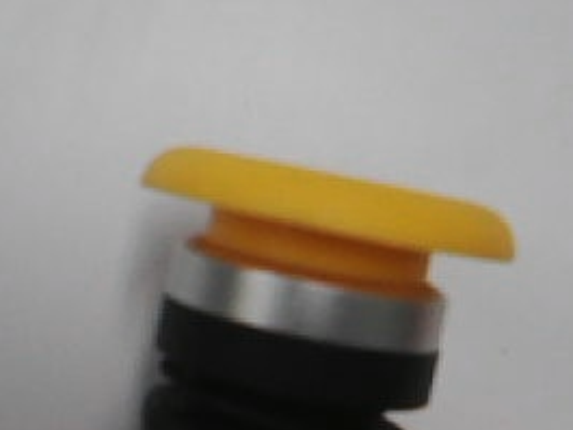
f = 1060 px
- What is the distance between the camera and pixel x=9, y=215 in cm? Roughly is fine. Reply in plain English.
- Somewhere near 14 centimetres.
- Locate the button and estimate the distance from the camera (cm). (Use unknown if it's out of view.)
- x=288, y=392, 10 centimetres
- What is the depth value of pixel x=152, y=348 in cm? Roughly is fine. Reply in plain English.
- 14 centimetres from the camera.
